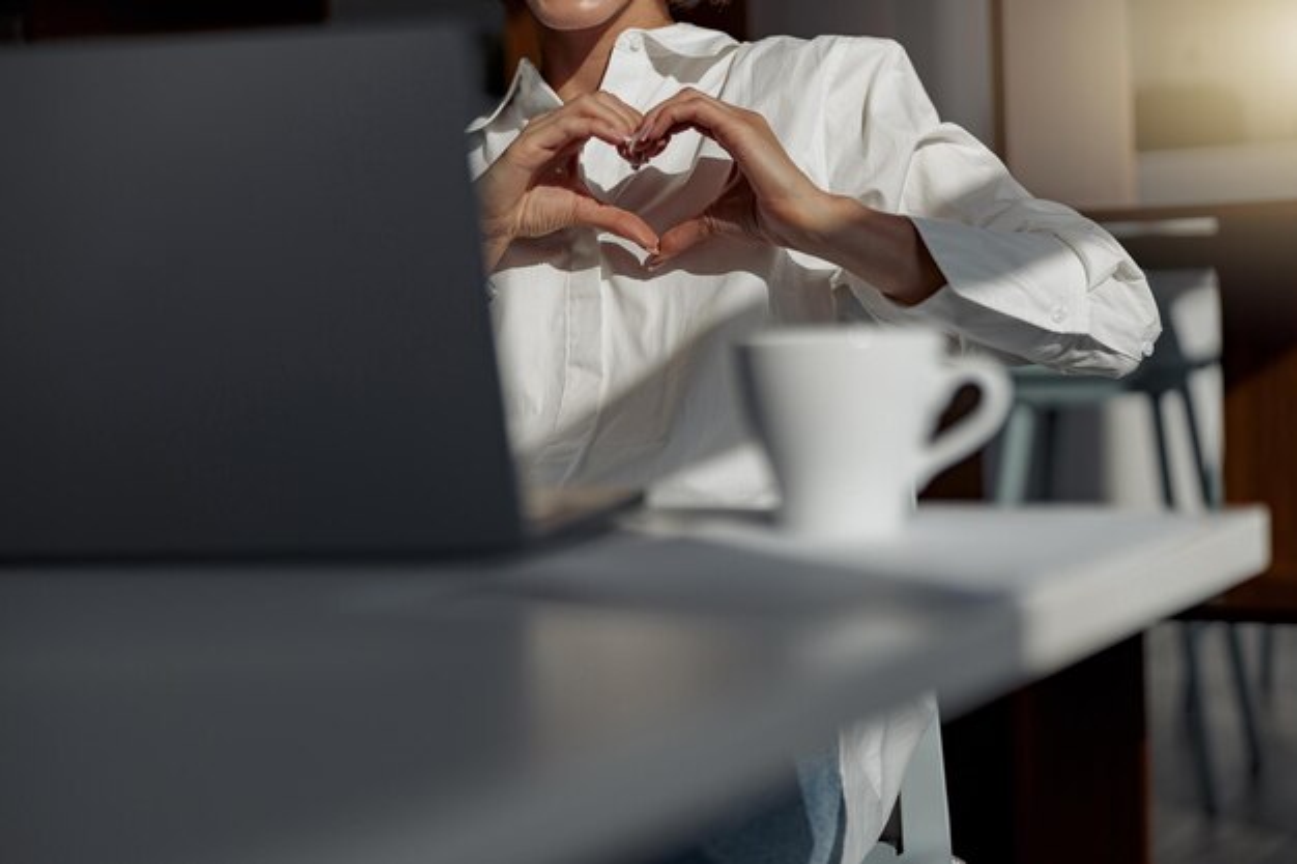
**What's the grasp width for the white ceramic mug, in metres? Leave out the unit.**
0.11

**Can I get the width of the white button-up shirt at (686, 318), in metres? Leave out the unit.**
0.57

**At what distance from the camera does the white ceramic mug appear, in metres? Leave out the unit.**
1.27

